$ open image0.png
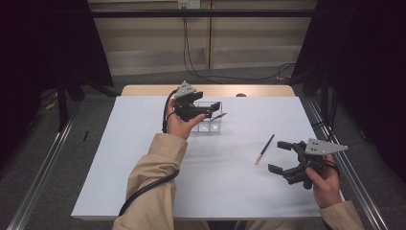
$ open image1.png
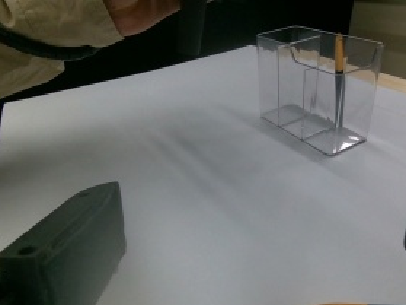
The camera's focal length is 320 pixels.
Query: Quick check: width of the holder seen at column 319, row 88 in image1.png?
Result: Roughly 129 mm
